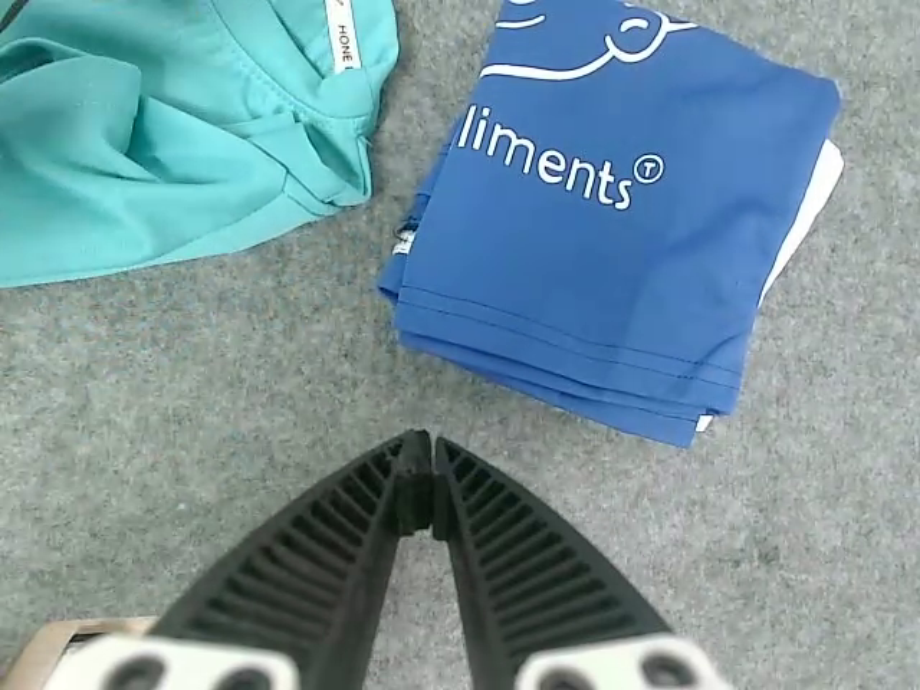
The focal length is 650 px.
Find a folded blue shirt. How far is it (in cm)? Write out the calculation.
Position in the image: (633, 245)
Edges: (452, 136), (772, 282)
Apparent span = sqrt((772 - 452)**2 + (282 - 136)**2) = 352 px
Physical span ~ 14.4 cm
Distance from the camera = focal length * physical span / apparent span = 650 * 14.4 / 352 = 26.6 cm
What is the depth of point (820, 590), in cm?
34.4
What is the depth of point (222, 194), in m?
0.234
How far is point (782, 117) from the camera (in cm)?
27.0
